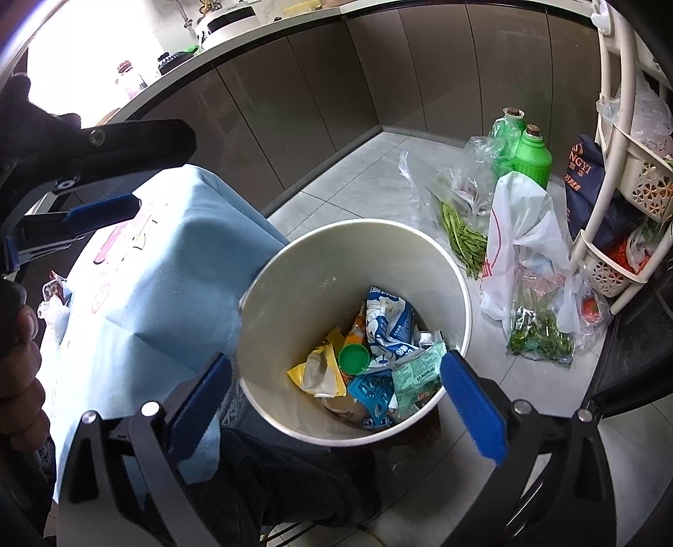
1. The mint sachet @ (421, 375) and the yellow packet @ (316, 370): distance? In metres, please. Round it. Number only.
0.12
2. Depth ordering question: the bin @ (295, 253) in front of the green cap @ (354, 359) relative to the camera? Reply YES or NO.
YES.
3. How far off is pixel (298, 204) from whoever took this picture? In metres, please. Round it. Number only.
1.11
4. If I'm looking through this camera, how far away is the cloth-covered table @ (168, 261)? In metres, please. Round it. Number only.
0.16
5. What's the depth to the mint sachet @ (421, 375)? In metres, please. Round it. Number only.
0.23
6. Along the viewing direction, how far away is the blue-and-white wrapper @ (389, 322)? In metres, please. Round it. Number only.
0.29
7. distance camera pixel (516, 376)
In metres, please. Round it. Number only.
0.49
